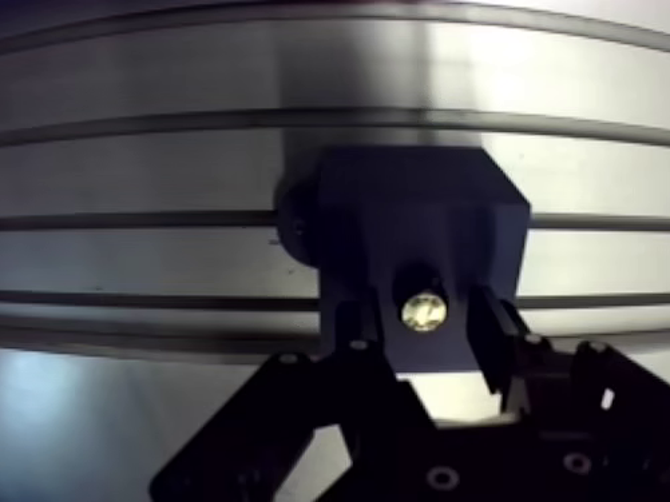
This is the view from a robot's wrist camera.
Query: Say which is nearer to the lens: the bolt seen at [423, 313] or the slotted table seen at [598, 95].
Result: The bolt.
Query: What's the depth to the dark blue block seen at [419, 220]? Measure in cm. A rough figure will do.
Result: 17 cm.
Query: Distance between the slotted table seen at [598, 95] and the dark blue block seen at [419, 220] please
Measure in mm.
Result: 125 mm.
